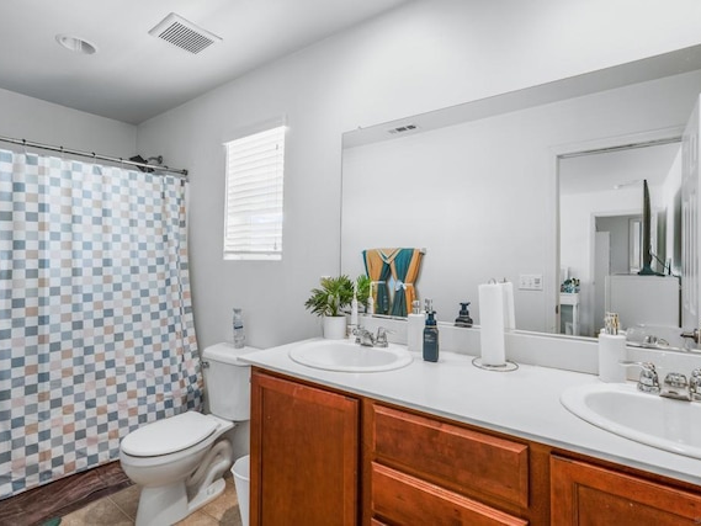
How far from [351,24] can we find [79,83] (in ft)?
6.14

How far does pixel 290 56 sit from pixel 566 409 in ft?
6.92

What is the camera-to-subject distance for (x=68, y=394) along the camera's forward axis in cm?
224

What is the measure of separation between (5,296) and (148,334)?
2.39ft

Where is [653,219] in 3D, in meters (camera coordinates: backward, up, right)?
(-1.19, 0.14, 0.96)

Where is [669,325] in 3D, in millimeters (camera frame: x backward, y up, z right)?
(-1156, -194, 986)

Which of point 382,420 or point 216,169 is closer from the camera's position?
point 382,420

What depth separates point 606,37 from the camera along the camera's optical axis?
1.23 m

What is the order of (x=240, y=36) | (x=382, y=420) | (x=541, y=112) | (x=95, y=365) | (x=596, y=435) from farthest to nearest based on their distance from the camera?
(x=95, y=365) → (x=240, y=36) → (x=541, y=112) → (x=382, y=420) → (x=596, y=435)

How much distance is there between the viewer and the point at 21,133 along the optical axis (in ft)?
8.83

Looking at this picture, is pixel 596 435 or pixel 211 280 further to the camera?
pixel 211 280

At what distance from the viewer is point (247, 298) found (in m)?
2.35

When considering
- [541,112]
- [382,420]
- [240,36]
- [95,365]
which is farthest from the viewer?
[95,365]

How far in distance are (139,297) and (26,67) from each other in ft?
4.90

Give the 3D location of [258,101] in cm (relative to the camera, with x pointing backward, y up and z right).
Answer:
(-230, 96, -54)

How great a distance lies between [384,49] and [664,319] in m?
1.52

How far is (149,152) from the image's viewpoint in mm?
3124

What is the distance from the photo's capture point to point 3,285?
205 cm

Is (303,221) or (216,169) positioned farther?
(216,169)

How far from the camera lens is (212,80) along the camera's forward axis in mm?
2461

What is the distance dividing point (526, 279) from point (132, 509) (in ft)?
7.19

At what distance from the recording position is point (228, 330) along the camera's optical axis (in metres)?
2.47

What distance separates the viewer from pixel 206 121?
264 cm
